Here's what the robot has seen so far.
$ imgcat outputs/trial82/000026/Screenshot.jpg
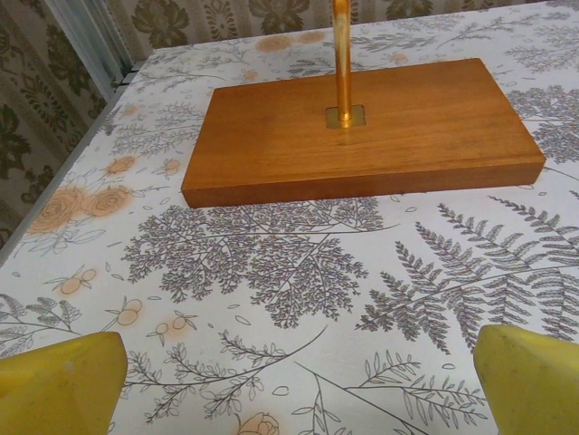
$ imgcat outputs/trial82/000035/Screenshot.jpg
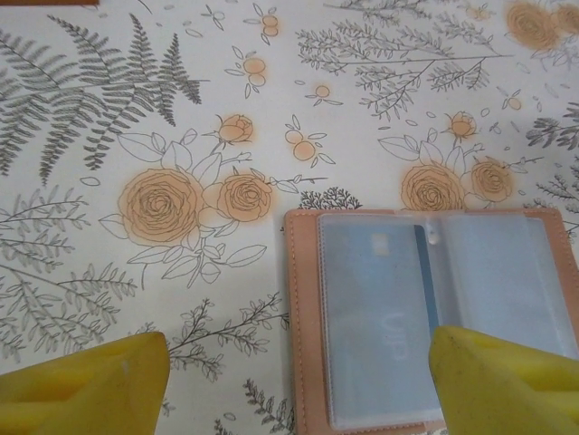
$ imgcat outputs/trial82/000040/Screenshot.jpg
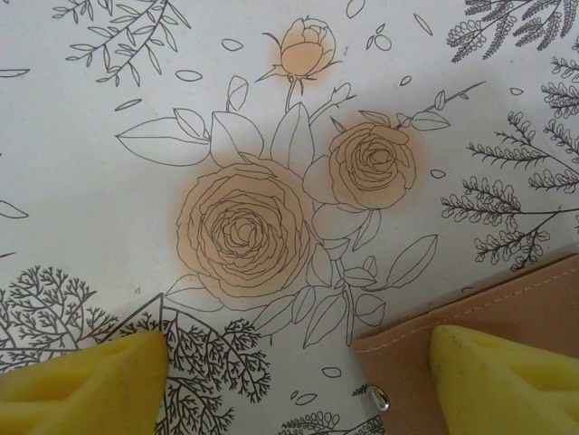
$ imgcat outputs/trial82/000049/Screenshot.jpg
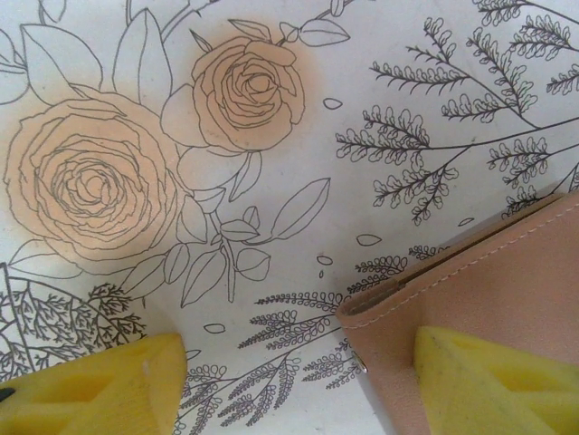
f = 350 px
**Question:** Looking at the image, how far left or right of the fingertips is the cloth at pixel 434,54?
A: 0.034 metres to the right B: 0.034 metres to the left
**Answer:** A: 0.034 metres to the right

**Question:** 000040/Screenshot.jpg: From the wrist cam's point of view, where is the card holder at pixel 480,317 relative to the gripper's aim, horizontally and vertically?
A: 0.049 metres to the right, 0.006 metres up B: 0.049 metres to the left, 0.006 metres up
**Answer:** A: 0.049 metres to the right, 0.006 metres up

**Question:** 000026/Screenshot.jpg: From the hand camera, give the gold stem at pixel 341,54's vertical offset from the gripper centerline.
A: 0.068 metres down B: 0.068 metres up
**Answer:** B: 0.068 metres up

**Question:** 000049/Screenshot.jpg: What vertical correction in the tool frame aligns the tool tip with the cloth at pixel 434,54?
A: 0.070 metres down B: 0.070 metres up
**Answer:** B: 0.070 metres up

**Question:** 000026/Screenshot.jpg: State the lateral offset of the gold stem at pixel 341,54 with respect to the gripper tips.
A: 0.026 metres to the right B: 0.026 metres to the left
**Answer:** A: 0.026 metres to the right

